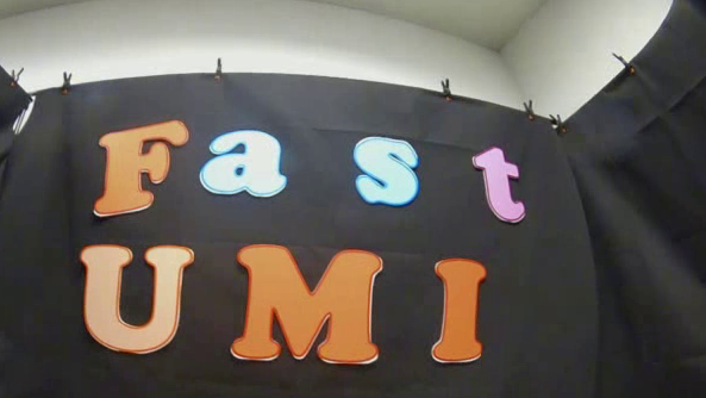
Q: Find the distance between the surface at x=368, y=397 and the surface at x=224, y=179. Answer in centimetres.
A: 70.1
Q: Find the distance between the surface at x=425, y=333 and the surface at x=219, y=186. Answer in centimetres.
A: 65.5
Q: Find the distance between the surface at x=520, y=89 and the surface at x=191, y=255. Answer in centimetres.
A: 264.3
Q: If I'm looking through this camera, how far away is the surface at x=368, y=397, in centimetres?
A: 76.5
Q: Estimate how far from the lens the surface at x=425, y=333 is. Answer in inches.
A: 34.7
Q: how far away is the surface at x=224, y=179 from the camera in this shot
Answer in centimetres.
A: 96.1
